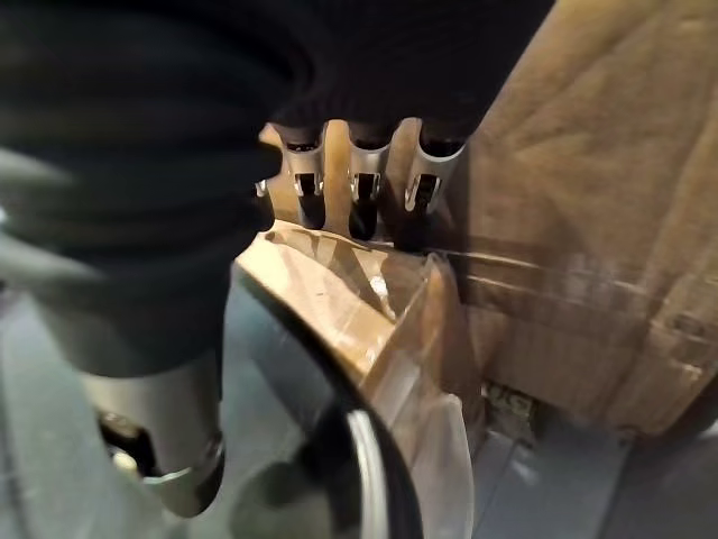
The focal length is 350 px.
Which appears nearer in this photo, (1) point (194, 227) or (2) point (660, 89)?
(1) point (194, 227)

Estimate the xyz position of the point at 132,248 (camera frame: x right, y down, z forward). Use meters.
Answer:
(-0.030, -0.006, 0.052)

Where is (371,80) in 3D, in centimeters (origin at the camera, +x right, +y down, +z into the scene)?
(0.6, -4.0, 6.9)

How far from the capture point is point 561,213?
190 mm

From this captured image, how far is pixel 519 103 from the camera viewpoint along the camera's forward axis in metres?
0.165

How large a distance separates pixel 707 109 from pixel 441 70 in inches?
5.18

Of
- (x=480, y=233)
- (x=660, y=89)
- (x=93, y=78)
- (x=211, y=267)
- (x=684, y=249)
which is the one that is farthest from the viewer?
(x=480, y=233)

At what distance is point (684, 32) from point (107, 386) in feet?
0.645

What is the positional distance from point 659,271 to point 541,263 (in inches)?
2.16

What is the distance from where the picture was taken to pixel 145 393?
0.219ft

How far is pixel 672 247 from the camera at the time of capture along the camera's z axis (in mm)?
168

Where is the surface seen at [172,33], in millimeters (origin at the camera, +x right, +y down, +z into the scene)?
(-19, -29, 40)

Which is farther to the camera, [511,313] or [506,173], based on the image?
[511,313]

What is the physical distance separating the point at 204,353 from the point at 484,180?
0.187 m

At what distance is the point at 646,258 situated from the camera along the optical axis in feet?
0.587

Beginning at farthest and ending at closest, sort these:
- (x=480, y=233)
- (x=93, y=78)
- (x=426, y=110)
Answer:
(x=480, y=233), (x=426, y=110), (x=93, y=78)

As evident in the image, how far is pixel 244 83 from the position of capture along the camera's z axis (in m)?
0.050

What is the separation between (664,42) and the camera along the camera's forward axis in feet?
0.395

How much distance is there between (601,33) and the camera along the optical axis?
13.0cm

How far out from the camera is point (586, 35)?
0.436ft

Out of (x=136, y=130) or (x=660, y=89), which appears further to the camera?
(x=660, y=89)

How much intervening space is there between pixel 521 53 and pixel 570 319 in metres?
0.215

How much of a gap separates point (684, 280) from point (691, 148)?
0.231ft
